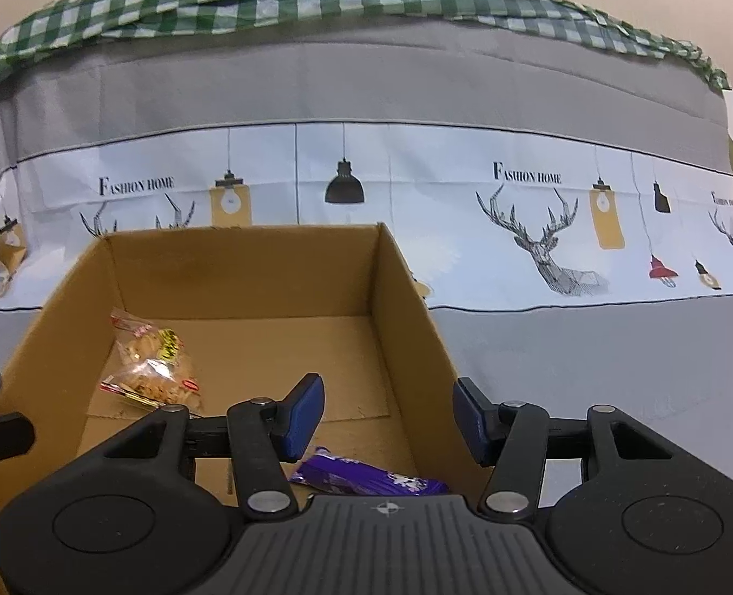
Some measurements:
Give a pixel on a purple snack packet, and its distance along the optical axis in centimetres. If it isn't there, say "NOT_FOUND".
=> (365, 476), 21.7 cm
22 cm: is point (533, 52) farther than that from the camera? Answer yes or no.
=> Yes
